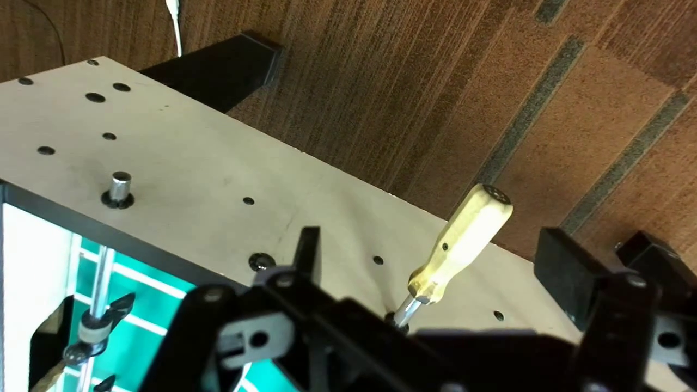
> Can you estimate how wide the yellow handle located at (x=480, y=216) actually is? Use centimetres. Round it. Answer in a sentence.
The estimated width of the yellow handle located at (x=480, y=216) is 4 cm.
